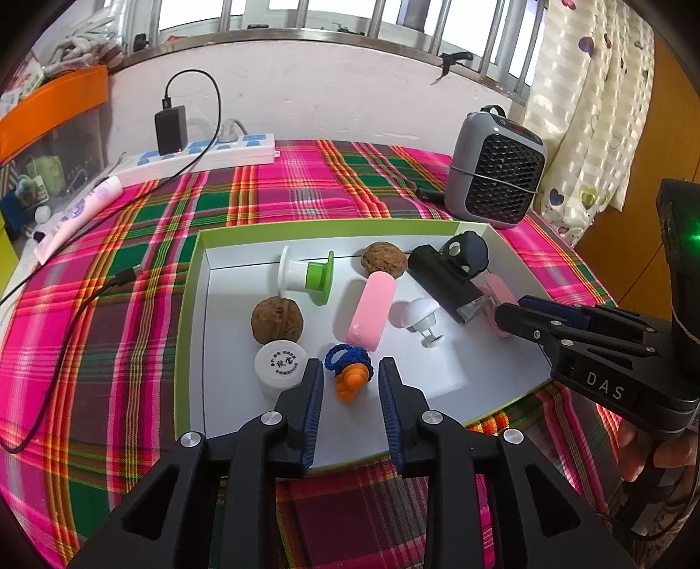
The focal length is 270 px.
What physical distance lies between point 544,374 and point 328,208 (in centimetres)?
24.0

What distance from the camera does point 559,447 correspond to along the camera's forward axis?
0.120 metres

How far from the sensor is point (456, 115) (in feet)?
1.554

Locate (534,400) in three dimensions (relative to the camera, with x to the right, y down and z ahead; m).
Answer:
(0.125, 0.070, 0.141)

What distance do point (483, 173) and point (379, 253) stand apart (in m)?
0.164

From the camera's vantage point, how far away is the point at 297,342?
150 mm

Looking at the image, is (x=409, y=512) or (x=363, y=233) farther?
(x=363, y=233)

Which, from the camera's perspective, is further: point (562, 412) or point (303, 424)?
point (562, 412)

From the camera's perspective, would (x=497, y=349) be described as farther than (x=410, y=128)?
No

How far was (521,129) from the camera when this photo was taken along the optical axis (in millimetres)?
201

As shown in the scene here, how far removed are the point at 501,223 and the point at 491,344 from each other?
17.8 centimetres

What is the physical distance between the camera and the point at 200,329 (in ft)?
0.447

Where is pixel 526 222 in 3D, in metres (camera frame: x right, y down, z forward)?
(0.271, -0.115, 0.340)

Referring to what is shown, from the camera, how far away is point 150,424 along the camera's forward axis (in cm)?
10.0

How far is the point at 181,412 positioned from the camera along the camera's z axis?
0.084 m

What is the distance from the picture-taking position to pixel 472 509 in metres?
0.041

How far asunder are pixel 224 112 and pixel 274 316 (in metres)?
0.459

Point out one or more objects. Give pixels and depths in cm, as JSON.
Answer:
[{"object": "pink case", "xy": [372, 311], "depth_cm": 14.5}, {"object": "black charger", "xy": [171, 131], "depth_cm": 24.7}, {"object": "white cap", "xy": [280, 366], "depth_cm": 11.9}]
